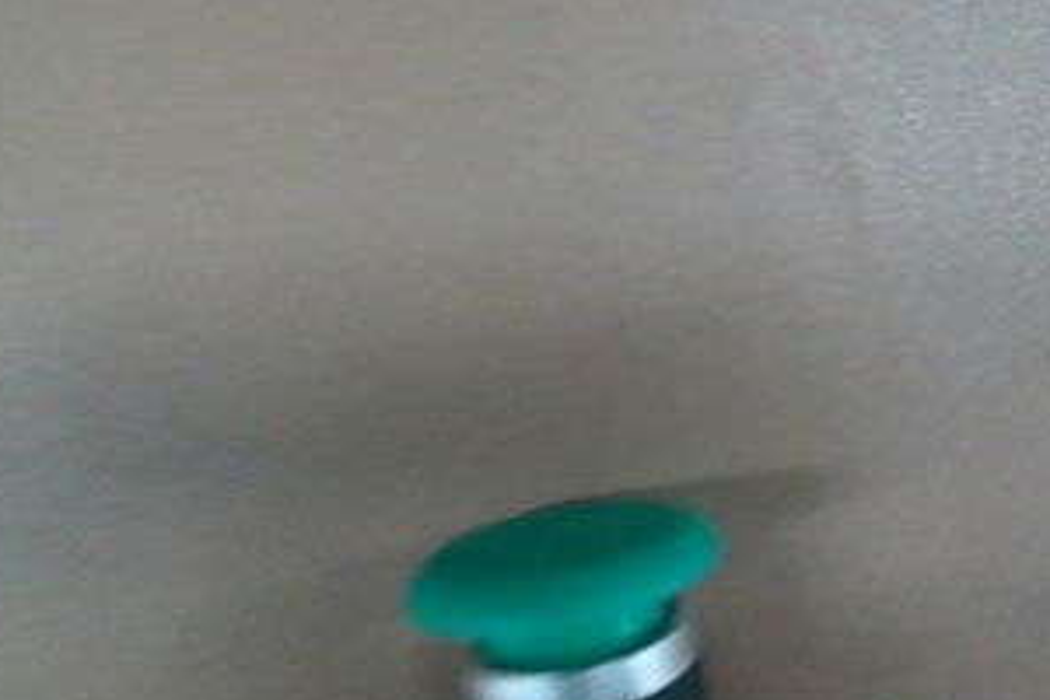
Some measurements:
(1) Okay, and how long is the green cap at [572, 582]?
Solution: Maybe 3.8 centimetres.
